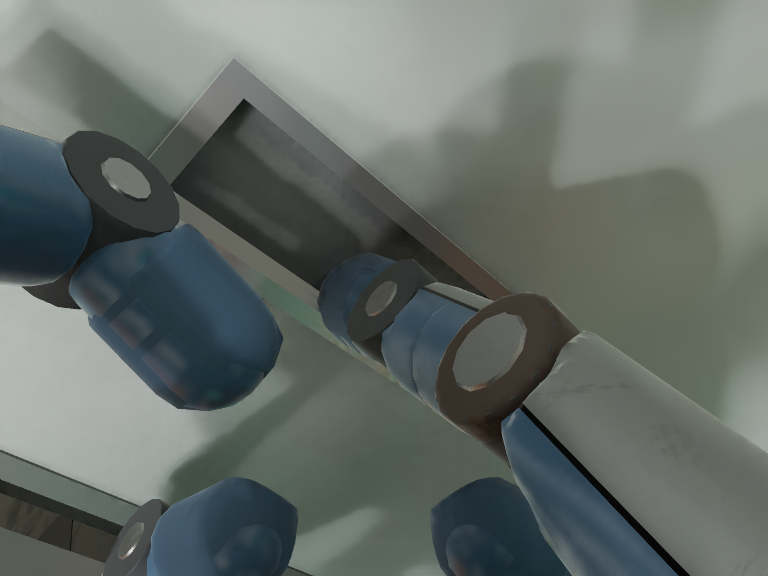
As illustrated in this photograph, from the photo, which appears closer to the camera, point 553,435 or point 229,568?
point 553,435

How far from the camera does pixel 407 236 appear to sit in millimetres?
176

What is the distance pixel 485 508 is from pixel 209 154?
0.090 m

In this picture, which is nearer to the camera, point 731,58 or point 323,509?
point 731,58

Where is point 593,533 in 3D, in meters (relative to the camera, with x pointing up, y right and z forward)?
(-0.024, 0.021, 0.072)

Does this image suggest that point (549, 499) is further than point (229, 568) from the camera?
No

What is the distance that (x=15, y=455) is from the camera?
16.6 centimetres

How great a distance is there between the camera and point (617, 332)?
196 mm

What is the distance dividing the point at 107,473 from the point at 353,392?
6.2cm

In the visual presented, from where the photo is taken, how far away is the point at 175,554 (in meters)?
0.139

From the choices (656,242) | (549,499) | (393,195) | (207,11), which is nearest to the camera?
(549,499)

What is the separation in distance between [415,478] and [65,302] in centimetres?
12.1

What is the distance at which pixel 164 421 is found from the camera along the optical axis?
0.172 meters

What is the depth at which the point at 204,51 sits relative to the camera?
13.2 cm

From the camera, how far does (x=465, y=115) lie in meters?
0.152

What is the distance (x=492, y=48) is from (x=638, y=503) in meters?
0.103

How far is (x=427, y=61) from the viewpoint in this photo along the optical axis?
0.144 m

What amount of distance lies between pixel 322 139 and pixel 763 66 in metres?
0.101

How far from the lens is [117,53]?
0.421 feet

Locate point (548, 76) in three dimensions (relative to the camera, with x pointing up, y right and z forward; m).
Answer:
(0.044, 0.034, 0.152)

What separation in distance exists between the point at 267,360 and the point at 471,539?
0.054 meters

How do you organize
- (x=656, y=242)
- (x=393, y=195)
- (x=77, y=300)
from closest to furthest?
1. (x=77, y=300)
2. (x=393, y=195)
3. (x=656, y=242)

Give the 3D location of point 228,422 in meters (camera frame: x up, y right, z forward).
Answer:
(-0.032, -0.037, 0.177)
